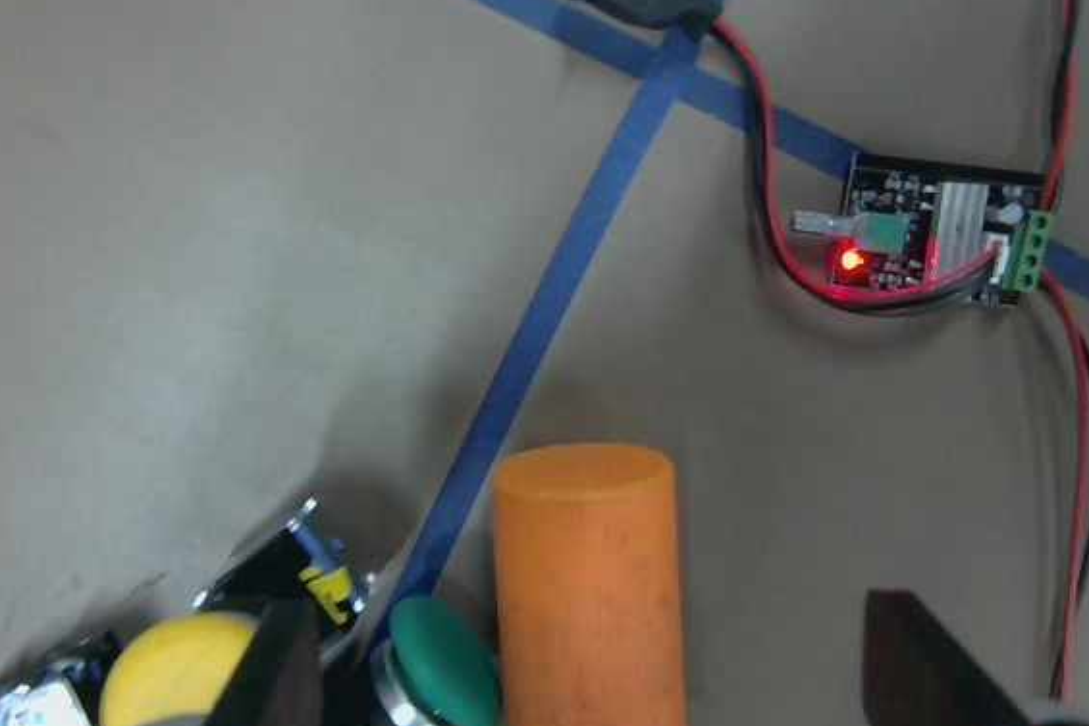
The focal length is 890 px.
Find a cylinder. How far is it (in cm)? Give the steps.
Position in the image: (583, 513)
Edges: (497, 605), (680, 596)
Apparent size = sqrt((680 - 497)^2 + (605 - 596)^2) = 183 px
Actual size: about 4.5 cm
Distance = focal length * actual size / apparent size = 890 * 4.5 / 183 = 21.9 cm
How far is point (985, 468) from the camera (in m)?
0.246
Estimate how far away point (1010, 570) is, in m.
0.248
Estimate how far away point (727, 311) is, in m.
0.244
